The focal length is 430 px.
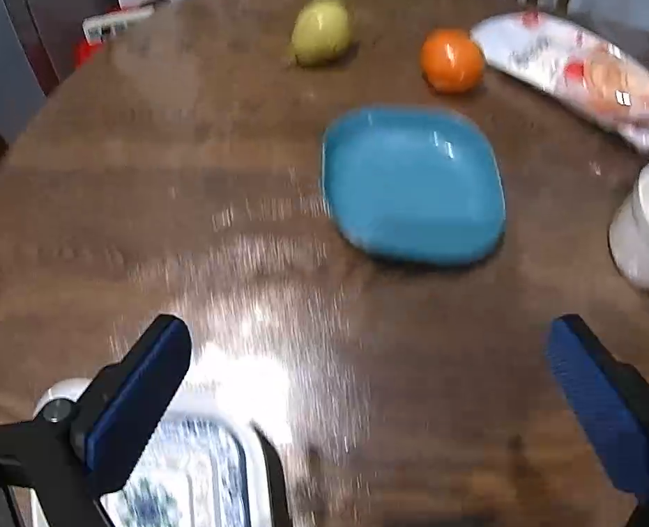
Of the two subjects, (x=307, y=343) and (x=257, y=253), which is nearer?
(x=307, y=343)

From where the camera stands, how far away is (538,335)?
0.854ft

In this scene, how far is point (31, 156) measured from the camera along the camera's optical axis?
0.340 m

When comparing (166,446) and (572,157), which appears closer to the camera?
(166,446)

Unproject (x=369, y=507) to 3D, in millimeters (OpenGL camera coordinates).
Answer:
(21, -141, -216)

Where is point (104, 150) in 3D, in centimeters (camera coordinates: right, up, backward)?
(-20.1, 9.4, -34.0)

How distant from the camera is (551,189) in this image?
31.6 cm

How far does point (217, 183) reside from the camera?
32.1cm

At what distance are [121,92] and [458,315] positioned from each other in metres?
0.376

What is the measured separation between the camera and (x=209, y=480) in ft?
0.710

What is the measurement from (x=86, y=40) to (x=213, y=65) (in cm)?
87.8

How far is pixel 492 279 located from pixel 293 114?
21.6 centimetres

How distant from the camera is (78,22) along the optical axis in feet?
3.203

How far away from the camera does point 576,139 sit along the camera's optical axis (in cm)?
34.3

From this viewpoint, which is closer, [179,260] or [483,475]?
[483,475]

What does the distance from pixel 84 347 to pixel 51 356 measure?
31mm

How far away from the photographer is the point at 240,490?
0.213 m

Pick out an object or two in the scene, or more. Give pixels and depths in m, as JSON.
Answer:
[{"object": "white square blue-patterned plate", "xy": [192, 508], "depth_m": 0.207}, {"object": "round wooden table", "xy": [233, 188], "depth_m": 0.319}]
